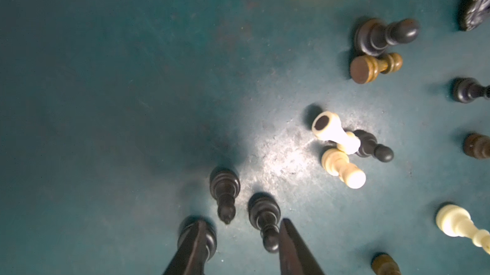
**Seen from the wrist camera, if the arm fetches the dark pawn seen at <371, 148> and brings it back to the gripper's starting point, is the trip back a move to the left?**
yes

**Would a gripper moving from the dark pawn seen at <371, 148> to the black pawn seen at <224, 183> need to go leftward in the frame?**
yes

